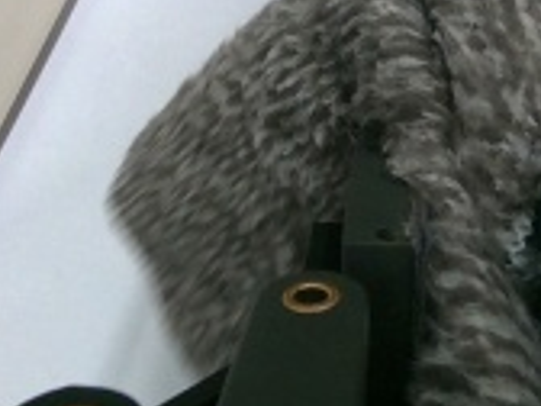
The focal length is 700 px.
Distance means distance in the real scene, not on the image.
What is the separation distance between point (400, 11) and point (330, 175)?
23mm

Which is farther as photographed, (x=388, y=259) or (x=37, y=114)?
(x=37, y=114)

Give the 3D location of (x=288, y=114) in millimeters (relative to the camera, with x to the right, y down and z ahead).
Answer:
(3, -12, 93)

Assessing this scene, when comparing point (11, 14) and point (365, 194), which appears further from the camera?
point (11, 14)

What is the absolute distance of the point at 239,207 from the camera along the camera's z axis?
0.10 metres

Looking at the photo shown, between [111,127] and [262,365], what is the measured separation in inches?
9.93

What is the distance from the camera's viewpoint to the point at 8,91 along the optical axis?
0.30 metres

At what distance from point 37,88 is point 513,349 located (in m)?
0.28

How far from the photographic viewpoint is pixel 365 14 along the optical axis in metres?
0.09

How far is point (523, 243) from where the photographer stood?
79mm

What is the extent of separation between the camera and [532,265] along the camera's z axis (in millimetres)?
79

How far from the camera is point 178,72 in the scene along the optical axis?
0.31 m

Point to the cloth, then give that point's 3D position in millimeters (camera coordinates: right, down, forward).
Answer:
[442, 91], at (21, -13, 82)

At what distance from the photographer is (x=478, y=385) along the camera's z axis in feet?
0.23

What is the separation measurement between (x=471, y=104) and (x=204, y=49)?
242 millimetres

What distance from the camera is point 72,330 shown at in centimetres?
27.5

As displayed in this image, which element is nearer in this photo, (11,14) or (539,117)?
(539,117)

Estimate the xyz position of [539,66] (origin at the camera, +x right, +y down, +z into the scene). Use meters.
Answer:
(0.031, -0.016, 0.077)
